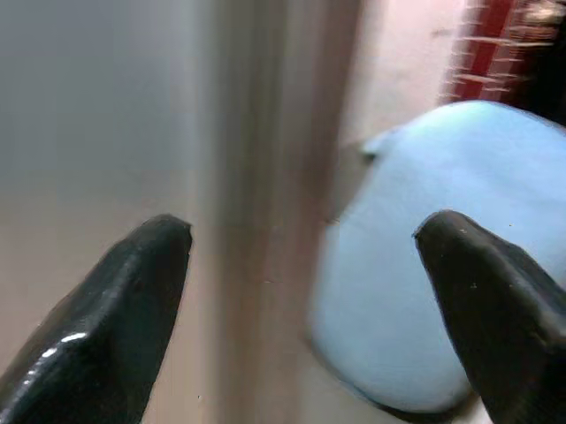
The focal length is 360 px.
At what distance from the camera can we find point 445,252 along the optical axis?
91mm

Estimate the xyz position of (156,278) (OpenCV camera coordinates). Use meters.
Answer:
(-0.028, 0.015, 0.077)

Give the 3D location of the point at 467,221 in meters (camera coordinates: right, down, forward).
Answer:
(0.046, 0.004, 0.090)

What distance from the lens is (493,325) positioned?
71 millimetres

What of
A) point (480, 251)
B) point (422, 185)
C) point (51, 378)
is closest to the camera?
point (51, 378)

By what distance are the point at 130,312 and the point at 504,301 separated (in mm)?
71

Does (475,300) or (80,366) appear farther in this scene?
(475,300)

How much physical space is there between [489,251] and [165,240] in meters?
0.07

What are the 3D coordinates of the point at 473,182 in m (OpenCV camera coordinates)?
(0.233, -0.030, 0.443)

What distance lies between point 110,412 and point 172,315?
0.03 meters

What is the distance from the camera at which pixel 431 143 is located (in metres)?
0.49

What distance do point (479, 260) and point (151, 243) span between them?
0.231 ft

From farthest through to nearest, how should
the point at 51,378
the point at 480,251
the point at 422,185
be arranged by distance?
the point at 422,185 > the point at 480,251 > the point at 51,378

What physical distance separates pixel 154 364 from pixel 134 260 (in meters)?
0.02

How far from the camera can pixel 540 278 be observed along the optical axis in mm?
66

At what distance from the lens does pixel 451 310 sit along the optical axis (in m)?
0.09

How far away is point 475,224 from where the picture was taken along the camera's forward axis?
0.09m

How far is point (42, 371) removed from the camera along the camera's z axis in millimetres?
54

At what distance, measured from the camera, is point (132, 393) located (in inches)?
2.65

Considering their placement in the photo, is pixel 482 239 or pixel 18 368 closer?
pixel 18 368

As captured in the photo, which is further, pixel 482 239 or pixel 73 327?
pixel 482 239

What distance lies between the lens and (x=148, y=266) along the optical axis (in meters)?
0.07

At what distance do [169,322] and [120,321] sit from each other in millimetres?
22
